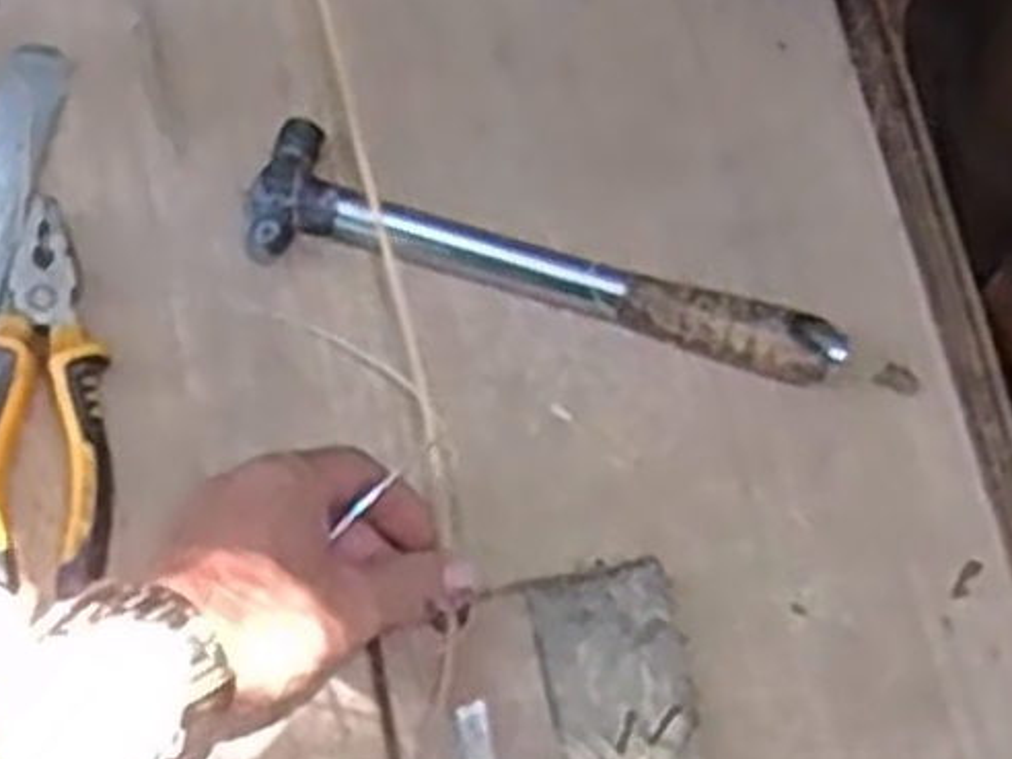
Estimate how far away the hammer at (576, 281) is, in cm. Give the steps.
Opposite edges: (259, 170), (814, 384)
Real size across the view ≈ 23.1 cm
Apparent size = √((814 - 259)² + (384 - 170)²) = 595 px
Focal length ≈ 1640 px
Distance from the camera = focal length · real size / apparent size = 1640 · 23.1 / 595 = 63.7 cm
